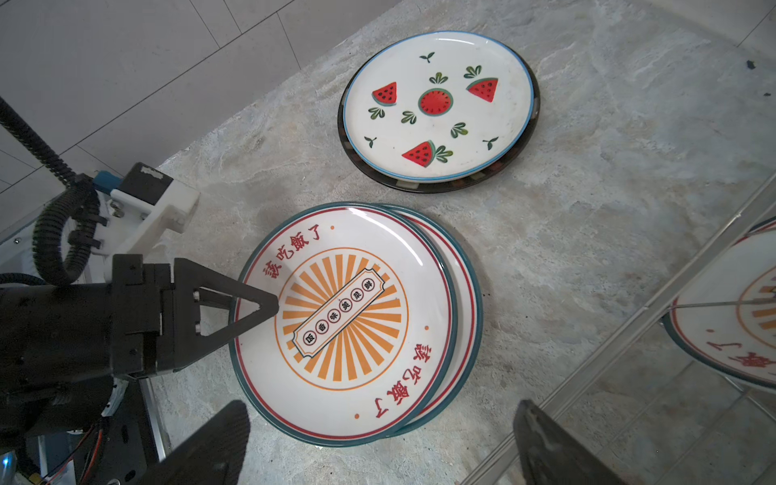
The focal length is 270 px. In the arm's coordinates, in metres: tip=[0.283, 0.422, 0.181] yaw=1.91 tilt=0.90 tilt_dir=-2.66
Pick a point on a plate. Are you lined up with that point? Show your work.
Plate: at (340, 367)
Spot straight below the gripper: (400, 402)
Offset right in the picture ≈ -0.052 m
Offset up in the picture ≈ 0.026 m
Picture right, in the arm's axes = (cos(yaw), sin(yaw)) = (cos(1.91), sin(1.91)) = (-0.333, 0.943)
Picture up, in the arm's axes = (-sin(yaw), cos(yaw)) = (-0.943, -0.333)
Move = offset right × picture right + offset up × picture up = -0.052 × (-0.333, 0.943) + 0.026 × (-0.943, -0.333) = (-0.007, -0.058) m
Target = tip + move = (0.283, 0.422) + (-0.007, -0.058) = (0.276, 0.364) m
Distance to move = √((-0.007)² + (-0.058)²) = 0.058 m
Lined up (within 0.02 m)? 0.058 ≥ 0.02, so no
